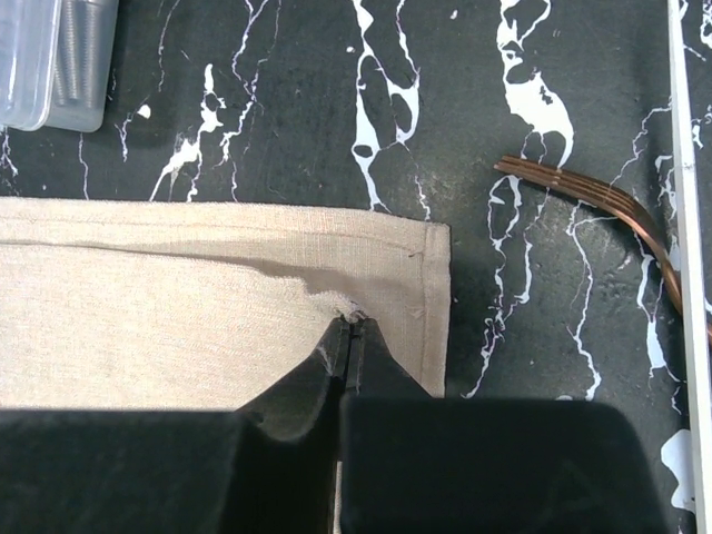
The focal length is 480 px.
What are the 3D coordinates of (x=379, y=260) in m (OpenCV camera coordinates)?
(0.009, -0.002, 0.183)

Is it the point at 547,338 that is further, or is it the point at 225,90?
the point at 225,90

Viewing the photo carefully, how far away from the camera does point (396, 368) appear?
10.0 cm

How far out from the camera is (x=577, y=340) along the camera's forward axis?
169 mm

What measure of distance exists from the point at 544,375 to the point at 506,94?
10.2 centimetres

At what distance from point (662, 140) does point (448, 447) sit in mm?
165

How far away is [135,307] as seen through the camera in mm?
210

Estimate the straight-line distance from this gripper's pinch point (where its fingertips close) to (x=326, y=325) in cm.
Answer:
4.3

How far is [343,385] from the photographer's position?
0.09 meters

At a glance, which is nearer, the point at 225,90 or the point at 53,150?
the point at 225,90

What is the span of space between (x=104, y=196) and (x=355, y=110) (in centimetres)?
12.0

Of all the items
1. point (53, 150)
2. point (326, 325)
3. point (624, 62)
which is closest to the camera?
point (624, 62)

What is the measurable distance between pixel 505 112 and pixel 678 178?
0.193ft

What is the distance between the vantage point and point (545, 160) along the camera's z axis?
16.5 cm

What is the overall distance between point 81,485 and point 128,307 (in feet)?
0.65

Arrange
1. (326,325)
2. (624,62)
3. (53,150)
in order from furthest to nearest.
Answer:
(53,150)
(326,325)
(624,62)

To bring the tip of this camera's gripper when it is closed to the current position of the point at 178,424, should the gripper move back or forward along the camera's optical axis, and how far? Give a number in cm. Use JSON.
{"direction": "back", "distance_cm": 11.6}

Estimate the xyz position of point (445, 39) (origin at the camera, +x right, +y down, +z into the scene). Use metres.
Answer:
(0.032, -0.081, 0.170)

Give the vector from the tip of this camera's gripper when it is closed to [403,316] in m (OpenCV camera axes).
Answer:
(0.019, 0.000, 0.033)

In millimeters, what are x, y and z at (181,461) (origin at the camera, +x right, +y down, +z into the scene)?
(-11, 13, 31)

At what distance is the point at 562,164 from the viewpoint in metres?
0.16

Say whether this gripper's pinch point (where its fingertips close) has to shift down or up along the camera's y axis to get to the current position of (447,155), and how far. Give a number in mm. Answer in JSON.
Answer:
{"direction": "up", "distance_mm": 60}

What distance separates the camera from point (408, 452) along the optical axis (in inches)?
1.23

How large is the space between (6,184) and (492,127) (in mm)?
221

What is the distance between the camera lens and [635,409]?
166 mm

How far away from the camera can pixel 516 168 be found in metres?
0.15

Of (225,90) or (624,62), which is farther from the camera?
(225,90)
